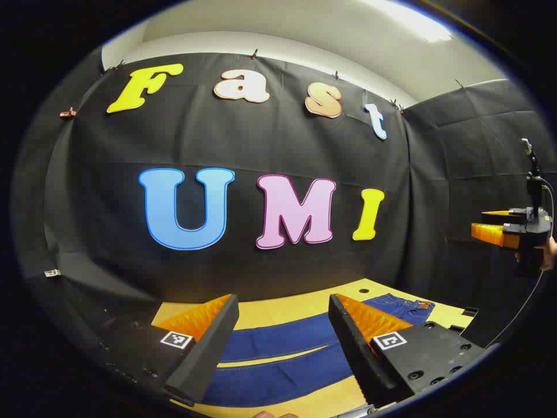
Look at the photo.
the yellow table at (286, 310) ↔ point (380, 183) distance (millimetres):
905
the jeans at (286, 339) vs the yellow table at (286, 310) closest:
jeans
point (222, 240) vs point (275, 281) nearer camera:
point (222, 240)
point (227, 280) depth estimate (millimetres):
719
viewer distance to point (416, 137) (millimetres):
1002
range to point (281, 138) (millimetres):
723
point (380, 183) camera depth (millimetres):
943
